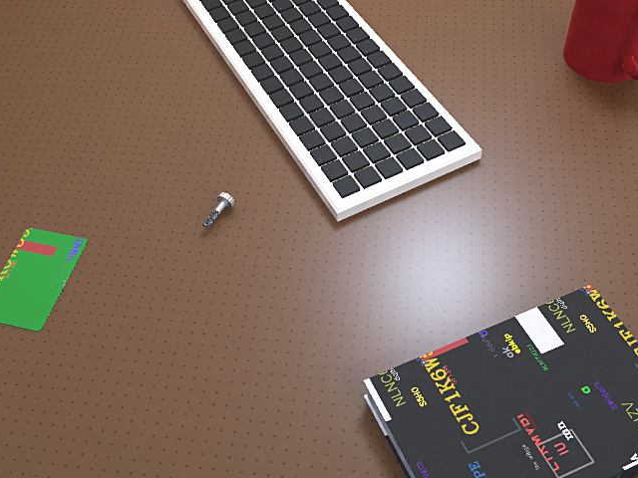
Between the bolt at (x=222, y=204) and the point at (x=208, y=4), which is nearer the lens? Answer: The bolt at (x=222, y=204).
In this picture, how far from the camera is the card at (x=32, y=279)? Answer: Roughly 612 millimetres.
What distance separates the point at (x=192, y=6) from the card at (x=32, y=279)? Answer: Roughly 321 millimetres.
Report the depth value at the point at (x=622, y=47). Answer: Roughly 680 millimetres.
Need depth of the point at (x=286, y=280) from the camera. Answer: Roughly 602 millimetres.
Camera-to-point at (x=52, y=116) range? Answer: Roughly 720 millimetres.
